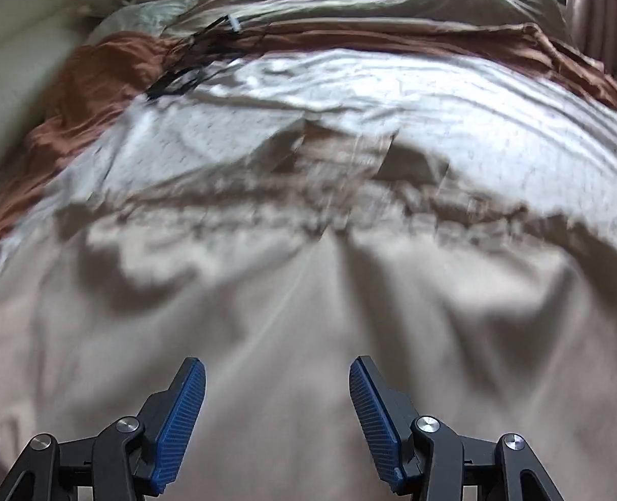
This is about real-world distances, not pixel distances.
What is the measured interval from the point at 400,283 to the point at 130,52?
0.906 meters

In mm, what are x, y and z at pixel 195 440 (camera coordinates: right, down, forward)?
(-68, 116, 158)

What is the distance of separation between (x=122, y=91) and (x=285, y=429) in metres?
0.844

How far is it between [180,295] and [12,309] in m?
0.228

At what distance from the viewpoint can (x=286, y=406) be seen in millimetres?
171

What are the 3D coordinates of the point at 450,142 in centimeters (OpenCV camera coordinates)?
(17.6, -13.6, 34.2)

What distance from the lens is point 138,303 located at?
227mm

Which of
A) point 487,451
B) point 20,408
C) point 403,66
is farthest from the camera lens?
point 403,66

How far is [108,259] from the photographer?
26.5 cm

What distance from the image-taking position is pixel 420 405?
0.158 metres

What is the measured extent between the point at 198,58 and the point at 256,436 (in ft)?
2.561

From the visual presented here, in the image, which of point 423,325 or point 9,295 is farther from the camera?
point 9,295

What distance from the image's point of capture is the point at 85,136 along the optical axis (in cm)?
55.7

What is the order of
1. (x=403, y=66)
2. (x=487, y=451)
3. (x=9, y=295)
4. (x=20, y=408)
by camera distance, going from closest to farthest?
(x=487, y=451) < (x=20, y=408) < (x=9, y=295) < (x=403, y=66)

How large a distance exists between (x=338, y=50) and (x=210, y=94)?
0.903 ft

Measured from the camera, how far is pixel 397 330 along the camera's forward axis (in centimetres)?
19.3

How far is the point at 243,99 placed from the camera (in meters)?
0.465

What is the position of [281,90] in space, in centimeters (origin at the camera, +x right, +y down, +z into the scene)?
(-3.8, -26.5, 47.0)

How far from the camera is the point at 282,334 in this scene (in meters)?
0.202

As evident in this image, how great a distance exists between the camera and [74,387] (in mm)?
178

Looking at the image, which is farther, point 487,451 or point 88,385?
point 88,385

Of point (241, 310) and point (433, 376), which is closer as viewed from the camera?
point (433, 376)
